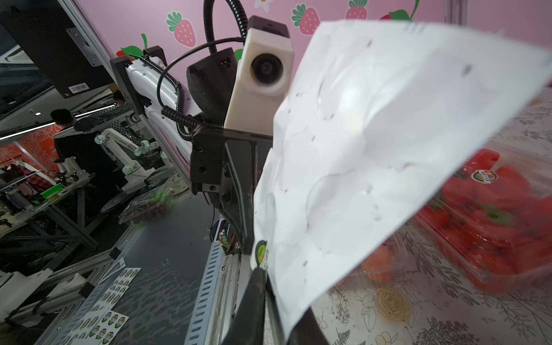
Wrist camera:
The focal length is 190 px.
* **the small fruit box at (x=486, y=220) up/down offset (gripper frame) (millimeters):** down by 58
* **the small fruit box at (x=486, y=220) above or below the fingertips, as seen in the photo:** above
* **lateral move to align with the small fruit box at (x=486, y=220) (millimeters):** right by 239
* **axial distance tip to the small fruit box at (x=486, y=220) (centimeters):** 11.0
